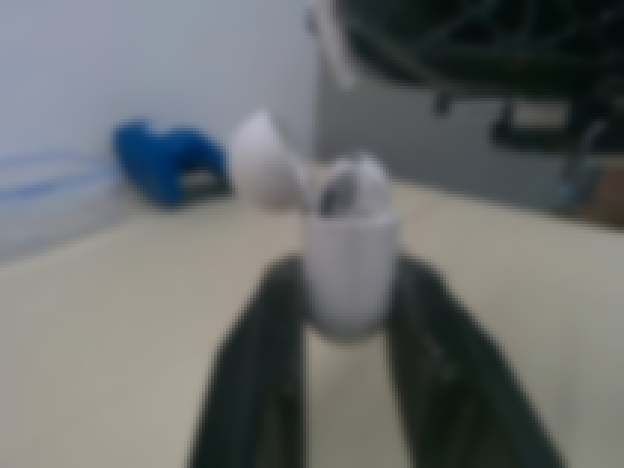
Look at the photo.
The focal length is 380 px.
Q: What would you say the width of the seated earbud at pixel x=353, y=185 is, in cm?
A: Around 1.3 centimeters
